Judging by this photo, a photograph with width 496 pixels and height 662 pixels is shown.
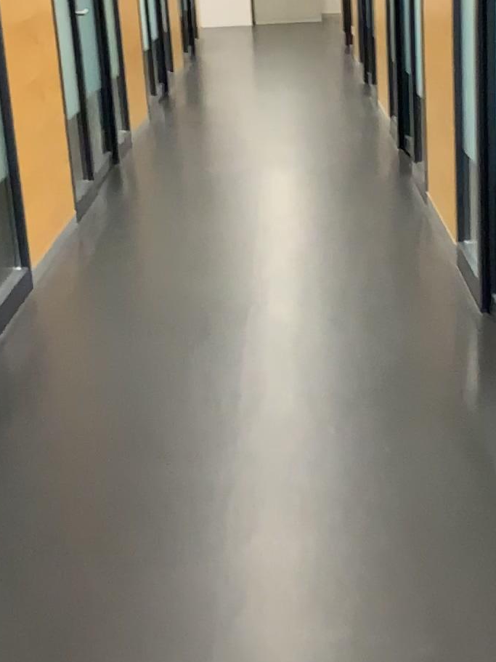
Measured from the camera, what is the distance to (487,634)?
2.44m

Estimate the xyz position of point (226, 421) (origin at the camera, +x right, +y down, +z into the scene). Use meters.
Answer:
(-0.06, 0.27, 3.55)

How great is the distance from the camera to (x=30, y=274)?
496cm

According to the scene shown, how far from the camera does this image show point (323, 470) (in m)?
3.20

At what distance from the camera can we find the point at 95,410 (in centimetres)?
370

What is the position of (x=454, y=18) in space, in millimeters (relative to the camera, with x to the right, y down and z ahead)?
(798, -1209, 4348)

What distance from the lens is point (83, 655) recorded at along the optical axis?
249 centimetres

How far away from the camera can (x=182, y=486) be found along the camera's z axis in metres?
3.17

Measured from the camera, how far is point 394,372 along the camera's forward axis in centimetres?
382

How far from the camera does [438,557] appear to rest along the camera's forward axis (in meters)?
2.74

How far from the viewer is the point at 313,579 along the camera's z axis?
106 inches
